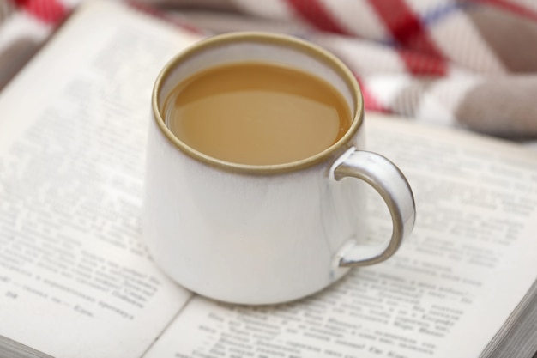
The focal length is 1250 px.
(1) How far off is the spot at pixel x=447, y=111 from the beige mug rim seen at x=270, y=40?
[A] 12.2 centimeters [B] 6.8 centimeters
Solution: A
(2) What's the straight distance from the white ceramic mug seen at x=266, y=200 over to the mug handle seen at x=389, y=194?
[A] 0.5 centimeters [B] 2.2 centimeters [C] 4.7 centimeters [D] 1.0 centimeters
Solution: C
(3) How far does the mug handle seen at x=389, y=194 lie from the point of view of this shot?
[A] 47.7 centimeters [B] 102.0 centimeters [C] 22.4 centimeters [D] 10.5 centimeters
Solution: A
(4) Camera distance of the white ceramic mug seen at x=266, y=200?
[A] 22.1 centimeters [B] 48.0 centimeters
Solution: B
(5) How far into the scene is the beige mug rim seen at x=270, y=40, counting from the camera?
[A] 100.9 centimeters [B] 53.0 centimeters [C] 14.6 centimeters [D] 27.8 centimeters
Solution: B
(6) Distance of the spot at pixel x=325, y=221 from the lens?
[A] 49.8 centimeters [B] 94.3 centimeters
Solution: A
(7) Does the spot at pixel x=533, y=111 fall at a range of less than 40 centimeters from the camera?
[A] Yes [B] No
Solution: B
(8) Tell me the distance between the camera and the spot at pixel x=348, y=25.
[A] 41.5 centimeters [B] 68.1 centimeters
Solution: B
